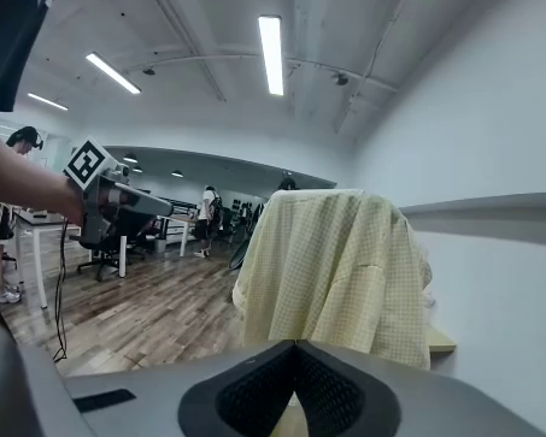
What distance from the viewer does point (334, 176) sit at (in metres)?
3.55

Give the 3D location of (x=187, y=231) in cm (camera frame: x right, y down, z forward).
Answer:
(-179.5, 23.8, 372.8)

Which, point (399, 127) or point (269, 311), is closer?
point (269, 311)

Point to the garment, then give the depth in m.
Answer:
[330, 276], 0.223 m

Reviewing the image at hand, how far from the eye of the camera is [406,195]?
129.4cm

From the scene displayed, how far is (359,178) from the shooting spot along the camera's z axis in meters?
2.72

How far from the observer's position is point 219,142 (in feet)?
12.41

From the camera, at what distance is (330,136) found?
3589 millimetres

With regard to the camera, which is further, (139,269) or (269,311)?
(139,269)

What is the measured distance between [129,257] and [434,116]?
445.1cm

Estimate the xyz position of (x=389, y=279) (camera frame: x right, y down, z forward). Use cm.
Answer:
(16.5, 8.3, 21.5)

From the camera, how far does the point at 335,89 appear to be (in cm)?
252.6

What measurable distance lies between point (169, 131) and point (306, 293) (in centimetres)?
482.9

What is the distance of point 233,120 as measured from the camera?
12.362 feet

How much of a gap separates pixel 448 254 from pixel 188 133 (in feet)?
15.41

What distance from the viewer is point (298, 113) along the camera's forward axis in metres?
3.54

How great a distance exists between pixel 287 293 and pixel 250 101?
4.37 meters

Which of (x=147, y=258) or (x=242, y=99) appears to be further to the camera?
(x=242, y=99)
